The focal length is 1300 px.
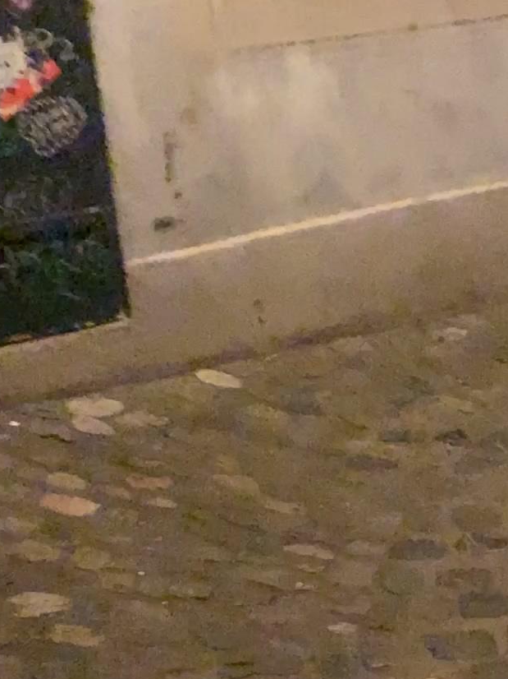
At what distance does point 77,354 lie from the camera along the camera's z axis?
314 centimetres

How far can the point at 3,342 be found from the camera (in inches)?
120

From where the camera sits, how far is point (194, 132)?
3.15 m

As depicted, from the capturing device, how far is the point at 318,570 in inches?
93.3

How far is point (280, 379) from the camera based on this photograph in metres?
3.19

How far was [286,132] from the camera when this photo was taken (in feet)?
10.7

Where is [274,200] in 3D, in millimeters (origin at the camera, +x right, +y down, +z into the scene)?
(54, -346, 3288)

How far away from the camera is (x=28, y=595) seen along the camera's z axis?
2343 mm

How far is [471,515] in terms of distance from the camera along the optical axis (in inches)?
98.4

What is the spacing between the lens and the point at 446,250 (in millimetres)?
3554
